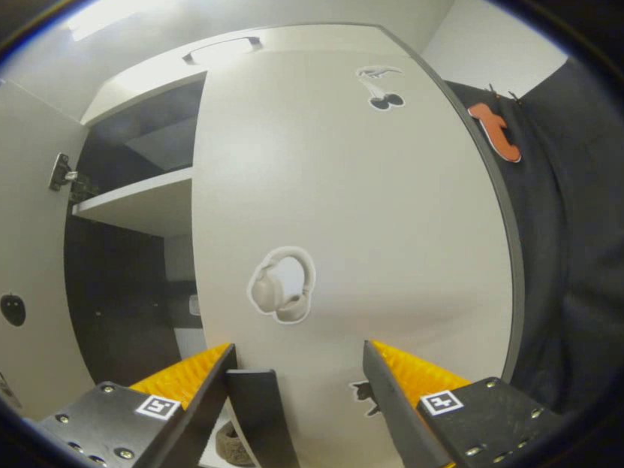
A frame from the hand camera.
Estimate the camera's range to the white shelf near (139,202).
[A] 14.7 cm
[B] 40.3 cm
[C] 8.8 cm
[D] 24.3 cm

D

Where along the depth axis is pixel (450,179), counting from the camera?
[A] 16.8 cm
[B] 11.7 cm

A

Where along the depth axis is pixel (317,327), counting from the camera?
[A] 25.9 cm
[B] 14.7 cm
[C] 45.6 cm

B

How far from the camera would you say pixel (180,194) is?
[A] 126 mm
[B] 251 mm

B

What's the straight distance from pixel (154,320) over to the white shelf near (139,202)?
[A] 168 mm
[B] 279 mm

B

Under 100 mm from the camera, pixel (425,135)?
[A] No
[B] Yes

A

